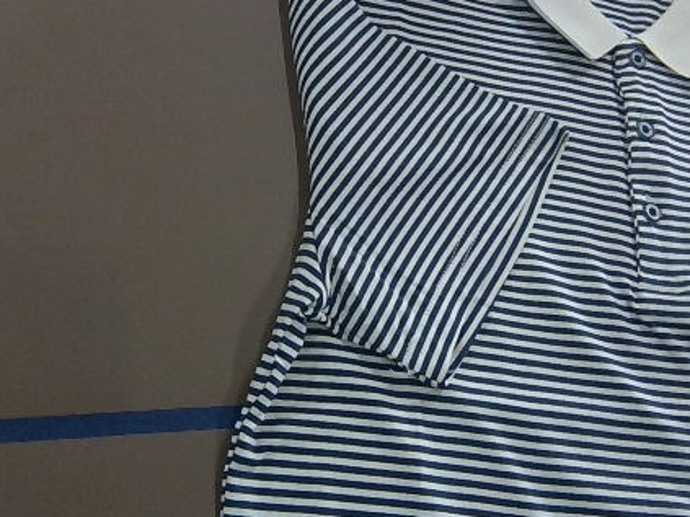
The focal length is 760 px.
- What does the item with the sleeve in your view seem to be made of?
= It seems to be made of soft knitted fabric.
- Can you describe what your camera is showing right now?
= A navy and white striped polo shirt with a white collar lies on a brownish surface marked with a blue strip, with one short sleeve folded across its front.
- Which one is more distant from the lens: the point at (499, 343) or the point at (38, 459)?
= point at (499, 343)
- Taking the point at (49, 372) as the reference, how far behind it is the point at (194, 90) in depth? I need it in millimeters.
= 59
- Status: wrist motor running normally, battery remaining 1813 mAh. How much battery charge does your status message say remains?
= 1813 mAh
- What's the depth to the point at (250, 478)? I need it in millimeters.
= 331
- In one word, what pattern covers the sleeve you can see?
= Stripes
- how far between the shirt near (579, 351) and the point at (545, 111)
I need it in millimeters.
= 139
